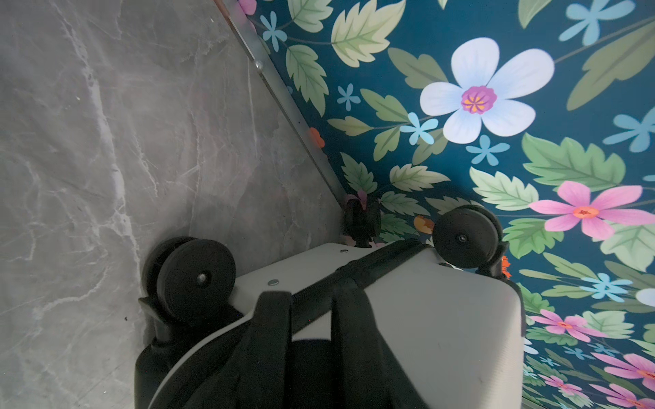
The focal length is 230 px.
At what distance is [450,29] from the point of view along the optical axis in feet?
0.573

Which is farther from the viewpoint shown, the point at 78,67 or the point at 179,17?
the point at 179,17

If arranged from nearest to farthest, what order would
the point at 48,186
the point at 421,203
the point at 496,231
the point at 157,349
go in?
the point at 48,186 < the point at 157,349 < the point at 496,231 < the point at 421,203

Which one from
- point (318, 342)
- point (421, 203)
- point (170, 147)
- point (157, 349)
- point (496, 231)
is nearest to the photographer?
point (318, 342)

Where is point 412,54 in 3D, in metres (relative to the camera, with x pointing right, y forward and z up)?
(0.086, 0.199, 0.126)

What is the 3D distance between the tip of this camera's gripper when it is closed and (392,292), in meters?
0.105

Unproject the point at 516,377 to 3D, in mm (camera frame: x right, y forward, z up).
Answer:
(128, 144, -101)

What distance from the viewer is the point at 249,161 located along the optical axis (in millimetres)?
244

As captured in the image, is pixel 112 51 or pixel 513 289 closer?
pixel 112 51

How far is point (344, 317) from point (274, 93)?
26.2cm

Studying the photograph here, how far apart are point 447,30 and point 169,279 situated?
27.6 cm

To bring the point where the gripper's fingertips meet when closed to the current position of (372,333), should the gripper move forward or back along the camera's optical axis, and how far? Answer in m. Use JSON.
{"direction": "back", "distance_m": 0.024}

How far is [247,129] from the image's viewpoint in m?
0.241

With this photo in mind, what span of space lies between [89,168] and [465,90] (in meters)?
0.301

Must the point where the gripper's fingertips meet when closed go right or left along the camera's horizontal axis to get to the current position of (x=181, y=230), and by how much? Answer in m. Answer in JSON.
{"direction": "left", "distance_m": 0.118}

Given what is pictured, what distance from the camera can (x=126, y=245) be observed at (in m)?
0.177

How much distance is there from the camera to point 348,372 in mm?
61

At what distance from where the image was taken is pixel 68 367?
0.519 feet

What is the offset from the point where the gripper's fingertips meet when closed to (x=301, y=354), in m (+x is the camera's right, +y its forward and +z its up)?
(-0.004, -0.019, 0.005)

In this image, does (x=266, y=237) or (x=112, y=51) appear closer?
(x=112, y=51)

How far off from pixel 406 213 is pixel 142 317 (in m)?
0.338

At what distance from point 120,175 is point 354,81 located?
0.227m

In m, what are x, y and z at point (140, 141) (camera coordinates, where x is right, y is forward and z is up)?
(-0.137, 0.179, 0.049)

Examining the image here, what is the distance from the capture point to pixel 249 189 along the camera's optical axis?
0.246 meters

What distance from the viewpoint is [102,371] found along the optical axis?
171 millimetres

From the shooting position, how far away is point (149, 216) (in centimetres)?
18.6

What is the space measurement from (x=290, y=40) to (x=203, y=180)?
169 millimetres
